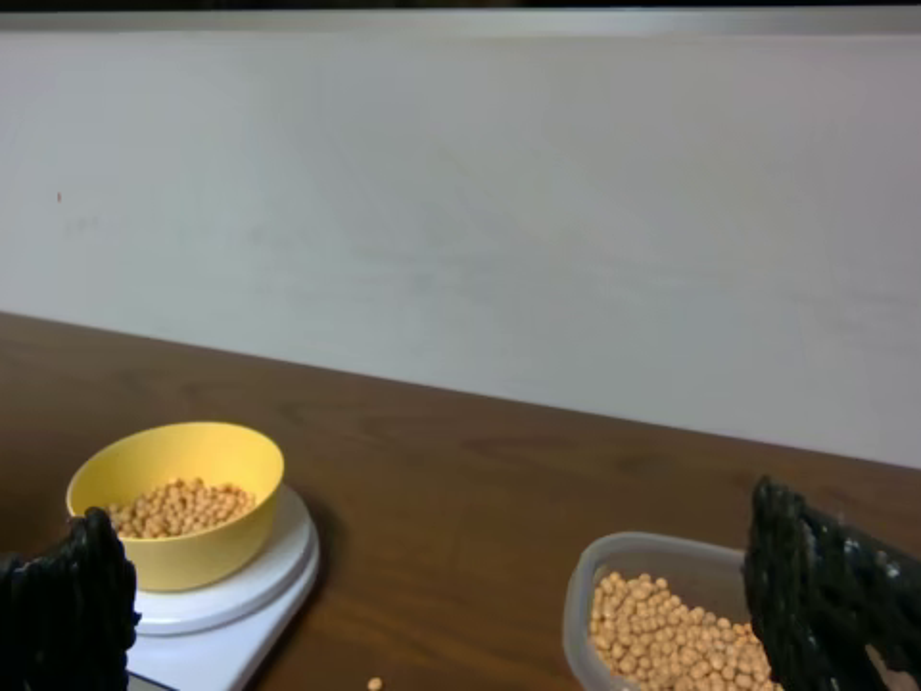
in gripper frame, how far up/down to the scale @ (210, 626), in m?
down by 0.204 m
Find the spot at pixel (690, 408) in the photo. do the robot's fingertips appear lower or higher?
lower
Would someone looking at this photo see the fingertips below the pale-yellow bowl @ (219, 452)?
yes
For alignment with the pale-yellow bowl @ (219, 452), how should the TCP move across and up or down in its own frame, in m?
left by 0.133 m / down by 0.164 m
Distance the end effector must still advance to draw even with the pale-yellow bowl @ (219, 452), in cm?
26.9 cm
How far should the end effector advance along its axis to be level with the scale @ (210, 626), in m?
0.166 m
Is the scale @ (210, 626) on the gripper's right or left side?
left
